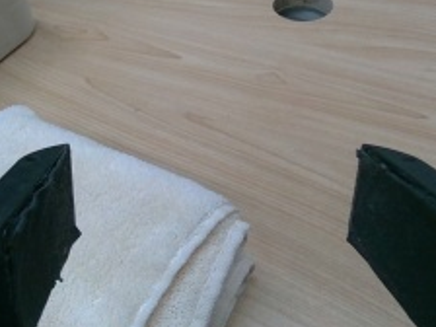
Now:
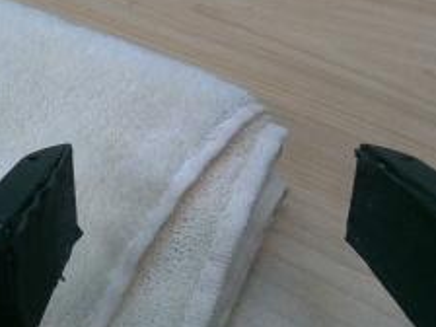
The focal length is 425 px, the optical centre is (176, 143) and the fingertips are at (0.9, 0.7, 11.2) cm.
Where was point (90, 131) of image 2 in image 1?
[112, 226]
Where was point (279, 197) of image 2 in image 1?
[246, 271]
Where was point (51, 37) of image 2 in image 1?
[84, 157]
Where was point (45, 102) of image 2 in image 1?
[80, 204]
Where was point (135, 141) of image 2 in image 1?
[143, 234]
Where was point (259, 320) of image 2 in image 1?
out of view
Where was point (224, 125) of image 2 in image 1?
[205, 224]
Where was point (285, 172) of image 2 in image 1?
[253, 250]
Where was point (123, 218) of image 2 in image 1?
[136, 290]
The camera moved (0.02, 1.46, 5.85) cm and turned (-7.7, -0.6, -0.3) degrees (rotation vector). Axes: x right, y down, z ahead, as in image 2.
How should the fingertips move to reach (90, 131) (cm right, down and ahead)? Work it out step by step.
In image 1: (112, 226)
Lens distortion: small
With the camera's turn undone = (112, 226) rotated by (7.7, 0.6, 0.3) degrees = (117, 167)
Parallax in y = 167 - 131 = 36 px
Pixels from centre = 167 - 143 = 24 px
Depth = (focal length · move down - pixels from centre · move ahead) / parallax = (425 · 1.46 - 24 · 5.85) / 36 = (620.5 - 140.4) / 36 = 480.1 / 36 = 13.3 cm
Right of the camera = (x - centre x) · depth / focal length = (90 - 176) · 13.3 / 425 = -2.7 cm
Down from the camera = (y - centre y) · depth / focal length = (131 - 143) · 13.3 / 425 = -0.4 cm
From the fingertips = (right, down, depth) - fingertips = (-2.7, -0.4, 13.3) - (0.9, 0.7, 11.2) = (-3.6, -1.1, 2.1) cm
Is that point where the fingertips would close? no
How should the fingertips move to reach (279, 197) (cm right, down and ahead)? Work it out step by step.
In image 1: (246, 271)
Lens distortion: small
With the camera's turn undone = (246, 271) rotated by (7.7, 0.6, 0.3) degrees = (248, 211)
Parallax in x = 248 - 279 = -31 px
Pixels from centre = 248 - 176 = 72 px
Depth = (focal length · move right - pixels from centre · move ahead) / parallax = (425 · 0.02 - 72 · 5.85) / (-31) = (8.5 - 421.2) / (-31) = -412.7 / (-31) = 13.3 cm
Right of the camera = (x - centre x) · depth / focal length = (279 - 176) · 13.3 / 425 = 3.2 cm
Down from the camera = (y - centre y) · depth / focal length = (197 - 143) · 13.3 / 425 = 1.7 cm
From the fingertips = (right, down, depth) - fingertips = (3.2, 1.7, 13.3) - (0.9, 0.7, 11.2) = (2.3, 1.0, 2.1) cm
Is that point where the fingertips would close? no
